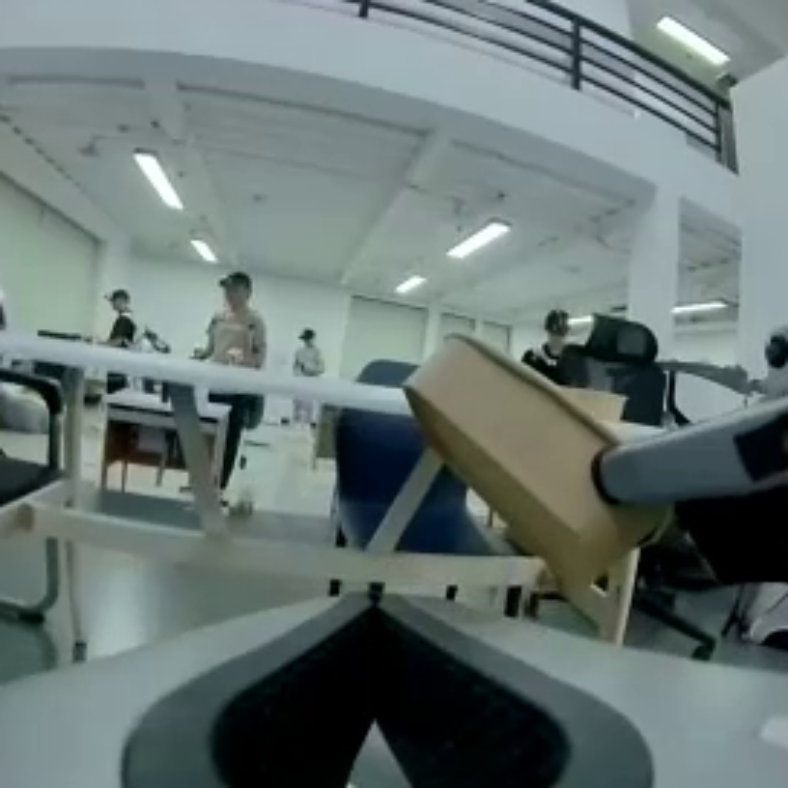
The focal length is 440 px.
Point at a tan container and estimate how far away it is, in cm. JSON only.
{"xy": [520, 438], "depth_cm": 20.0}
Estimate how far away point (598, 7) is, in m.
2.59
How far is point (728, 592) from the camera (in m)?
1.63
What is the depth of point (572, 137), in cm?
229.6
